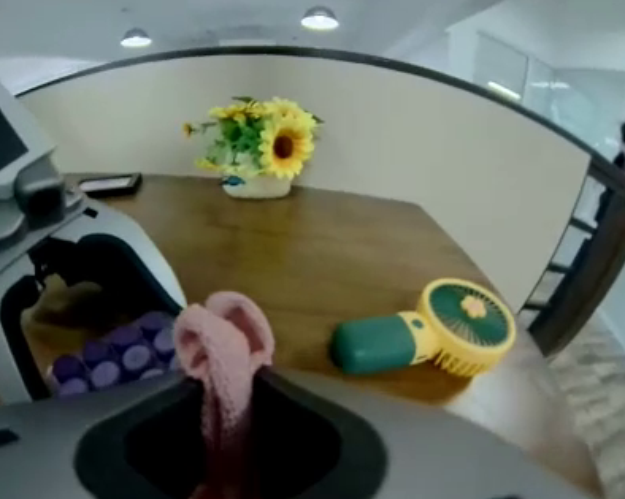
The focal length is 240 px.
> Looking at this photo, what's the depth of the point at (x=56, y=338) in inches? Answer in a sentence.
From the viewpoint of this photo, the point at (x=56, y=338) is 4.4 in away.
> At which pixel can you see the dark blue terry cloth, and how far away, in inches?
I can't find the dark blue terry cloth in this picture.
> Would you say the small pink cloth sits under 8 in away from the camera?
yep
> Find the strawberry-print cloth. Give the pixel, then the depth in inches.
I can't spot any strawberry-print cloth.
> Is the point at (x=292, y=79) less than 30 in from the camera?
yep
